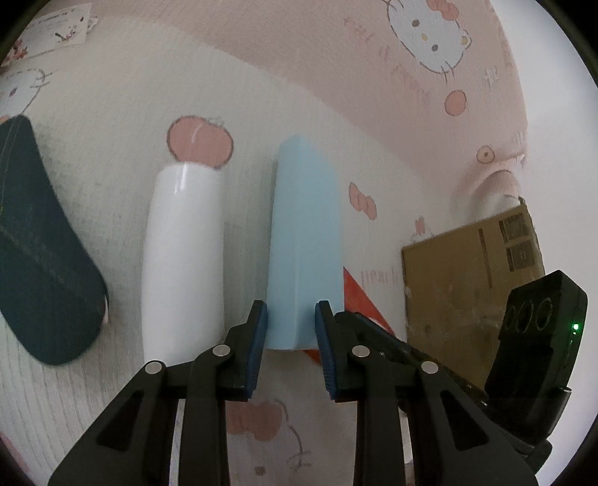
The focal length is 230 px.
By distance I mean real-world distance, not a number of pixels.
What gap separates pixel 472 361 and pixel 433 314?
82 millimetres

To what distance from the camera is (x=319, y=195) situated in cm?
17.2

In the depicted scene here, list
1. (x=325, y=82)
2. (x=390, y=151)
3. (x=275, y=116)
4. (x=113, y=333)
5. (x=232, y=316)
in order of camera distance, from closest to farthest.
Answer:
(x=113, y=333)
(x=232, y=316)
(x=275, y=116)
(x=325, y=82)
(x=390, y=151)

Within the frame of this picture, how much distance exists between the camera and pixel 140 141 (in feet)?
0.386

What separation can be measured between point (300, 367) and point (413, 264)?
0.207 meters

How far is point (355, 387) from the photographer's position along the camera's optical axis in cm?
6.5

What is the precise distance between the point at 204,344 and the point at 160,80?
203 mm

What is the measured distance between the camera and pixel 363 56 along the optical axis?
22.8cm

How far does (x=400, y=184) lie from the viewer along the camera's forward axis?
360 mm

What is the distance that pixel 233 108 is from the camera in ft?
0.598

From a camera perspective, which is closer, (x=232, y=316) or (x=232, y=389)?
(x=232, y=389)

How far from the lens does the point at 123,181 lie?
0.356 feet

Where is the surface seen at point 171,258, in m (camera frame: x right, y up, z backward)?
(-0.052, -0.004, -0.087)

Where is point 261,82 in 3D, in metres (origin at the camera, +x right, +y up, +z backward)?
(-0.039, 0.191, -0.213)

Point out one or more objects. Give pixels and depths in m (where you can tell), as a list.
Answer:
- dark blue pouch (34,262)
- cardboard box (471,277): 0.207 m
- long light-blue box (305,239): 0.144 m
- white cylinder (185,258): 0.090 m

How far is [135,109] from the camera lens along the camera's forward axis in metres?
0.115

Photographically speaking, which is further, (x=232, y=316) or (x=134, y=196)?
(x=232, y=316)

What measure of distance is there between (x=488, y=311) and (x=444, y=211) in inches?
14.63
